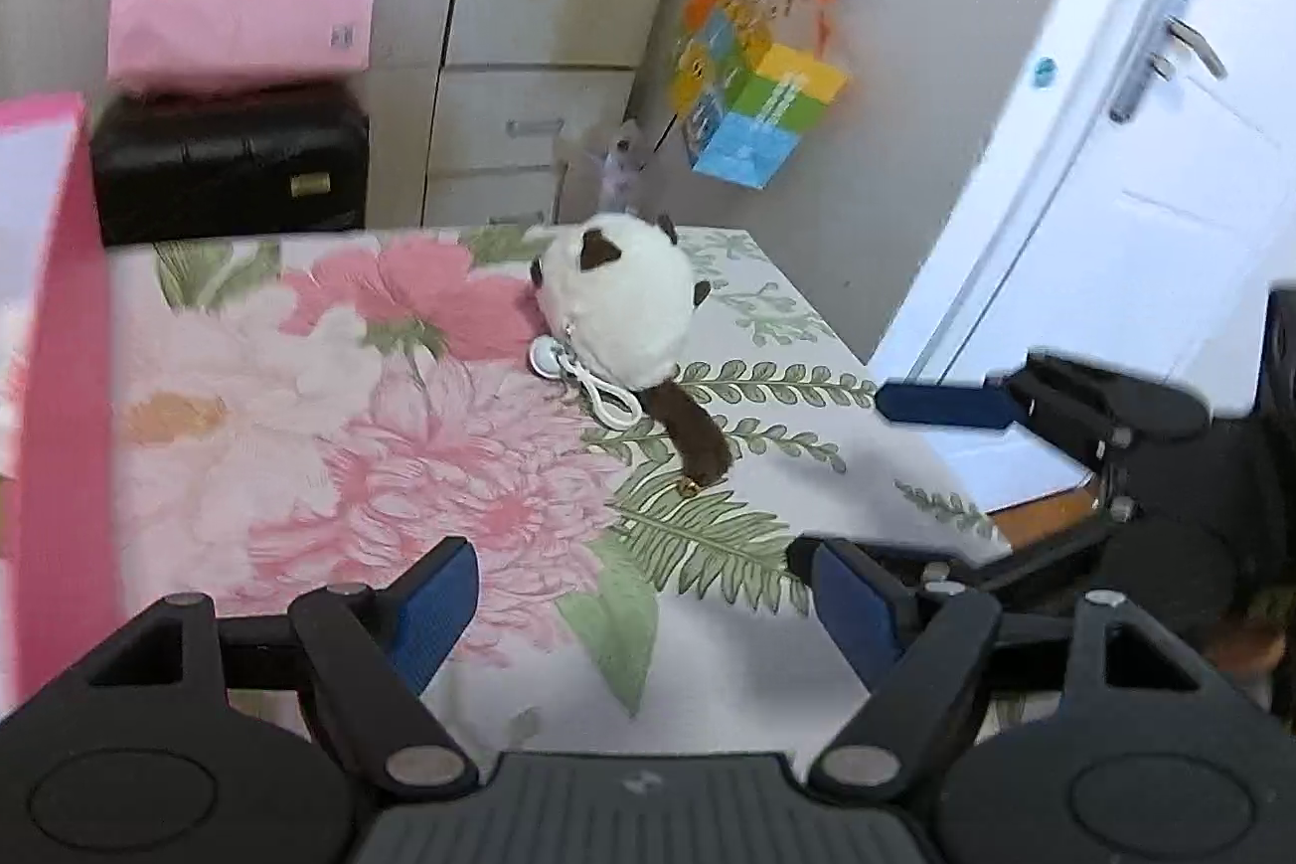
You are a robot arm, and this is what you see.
- What's the white plush at pixel x=620, y=313's width?
- 74 mm.
- Checking: how far is the floral-print bedspread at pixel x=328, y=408 from my camera right now?
- 308 mm.
